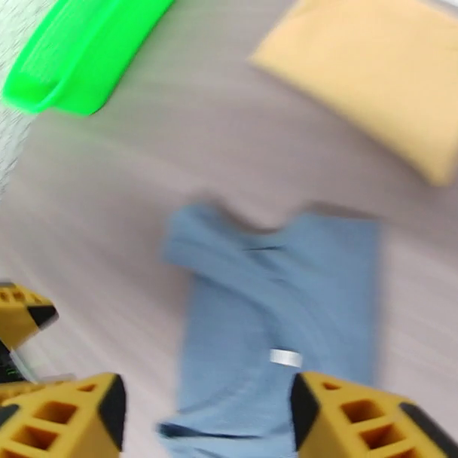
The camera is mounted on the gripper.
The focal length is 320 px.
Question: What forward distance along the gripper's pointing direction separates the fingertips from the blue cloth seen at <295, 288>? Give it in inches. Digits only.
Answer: 5.7

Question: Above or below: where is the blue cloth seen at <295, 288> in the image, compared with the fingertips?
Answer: Above.

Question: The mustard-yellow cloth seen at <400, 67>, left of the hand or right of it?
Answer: right

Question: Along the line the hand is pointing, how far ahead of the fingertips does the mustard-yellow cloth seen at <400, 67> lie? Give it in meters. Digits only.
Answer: 0.188

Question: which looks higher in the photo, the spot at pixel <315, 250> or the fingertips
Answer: The spot at pixel <315, 250>.

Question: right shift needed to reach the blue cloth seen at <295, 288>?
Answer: Yes.

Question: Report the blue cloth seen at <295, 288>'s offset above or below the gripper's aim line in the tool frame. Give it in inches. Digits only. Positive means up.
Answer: -2.8

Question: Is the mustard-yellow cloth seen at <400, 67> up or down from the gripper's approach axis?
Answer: up

